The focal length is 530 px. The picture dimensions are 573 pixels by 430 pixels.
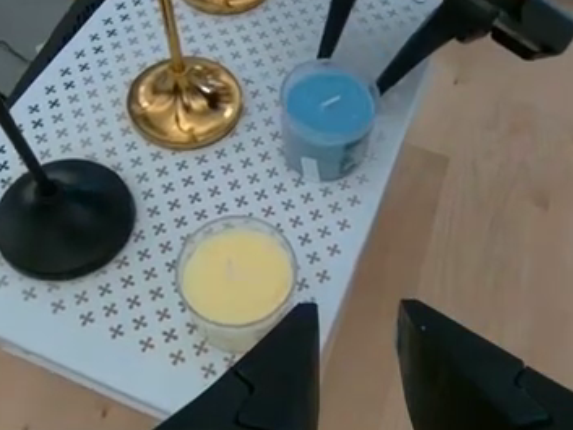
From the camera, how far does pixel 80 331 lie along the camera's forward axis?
24.7 centimetres

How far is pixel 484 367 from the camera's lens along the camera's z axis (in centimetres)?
7.3

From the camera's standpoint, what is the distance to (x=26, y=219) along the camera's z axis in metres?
0.254

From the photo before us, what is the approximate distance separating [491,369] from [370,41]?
1.012 feet

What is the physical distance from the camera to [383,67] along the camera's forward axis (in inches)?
13.24

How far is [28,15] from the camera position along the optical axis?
5.727 feet

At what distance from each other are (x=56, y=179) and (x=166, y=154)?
63 millimetres

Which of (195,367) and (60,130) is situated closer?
(195,367)

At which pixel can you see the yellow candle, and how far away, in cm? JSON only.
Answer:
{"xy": [236, 275], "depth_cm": 21.9}

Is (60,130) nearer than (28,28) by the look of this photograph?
Yes

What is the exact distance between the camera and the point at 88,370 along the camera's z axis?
0.783 feet

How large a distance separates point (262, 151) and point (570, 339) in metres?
0.283

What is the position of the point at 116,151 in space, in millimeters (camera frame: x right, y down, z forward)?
(-95, -35, 298)

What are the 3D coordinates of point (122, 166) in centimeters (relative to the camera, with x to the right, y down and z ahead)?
(-9.0, -2.7, 29.3)

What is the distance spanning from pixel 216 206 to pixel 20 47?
66.40 inches

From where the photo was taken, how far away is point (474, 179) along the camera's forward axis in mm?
461

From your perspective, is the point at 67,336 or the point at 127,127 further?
the point at 127,127

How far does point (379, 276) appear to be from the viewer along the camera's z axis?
41.4cm
